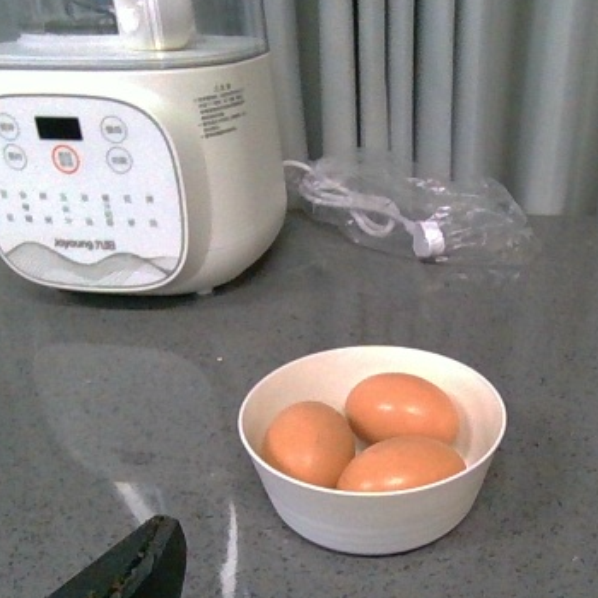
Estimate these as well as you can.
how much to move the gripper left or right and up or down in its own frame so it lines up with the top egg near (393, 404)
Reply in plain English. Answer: The sideways and vertical offset from the gripper's axis to the top egg near (393, 404) is 8mm left and 102mm down.
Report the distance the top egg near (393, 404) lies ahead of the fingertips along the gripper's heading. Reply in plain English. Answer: The approach-axis offset between the TCP and the top egg near (393, 404) is 202mm.
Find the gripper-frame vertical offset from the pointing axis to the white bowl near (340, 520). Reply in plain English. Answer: The up/down move of the end effector in its own frame that lines it up with the white bowl near (340, 520) is 114mm down.
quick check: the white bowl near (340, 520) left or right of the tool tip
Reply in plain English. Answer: For alignment with the white bowl near (340, 520), the direction of travel is left.
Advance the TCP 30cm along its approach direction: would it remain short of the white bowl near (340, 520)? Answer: No.
